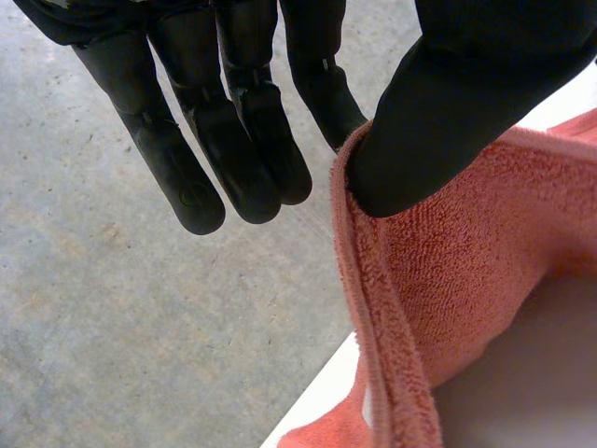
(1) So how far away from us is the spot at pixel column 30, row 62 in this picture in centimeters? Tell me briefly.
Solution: I'd estimate 57.7 cm.
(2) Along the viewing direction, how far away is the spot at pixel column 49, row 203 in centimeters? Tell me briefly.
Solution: About 56.1 cm from the camera.
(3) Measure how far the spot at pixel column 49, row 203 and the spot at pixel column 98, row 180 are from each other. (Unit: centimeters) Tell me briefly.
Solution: The distance is about 7.7 cm.
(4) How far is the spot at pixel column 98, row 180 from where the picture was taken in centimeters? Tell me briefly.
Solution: It's roughly 58.0 cm from the lens.
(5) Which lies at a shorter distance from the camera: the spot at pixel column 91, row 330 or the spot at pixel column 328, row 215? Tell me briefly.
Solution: The spot at pixel column 91, row 330.
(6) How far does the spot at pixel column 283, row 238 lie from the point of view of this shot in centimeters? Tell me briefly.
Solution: Somewhere near 63.8 cm.
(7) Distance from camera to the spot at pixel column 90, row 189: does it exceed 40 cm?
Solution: yes
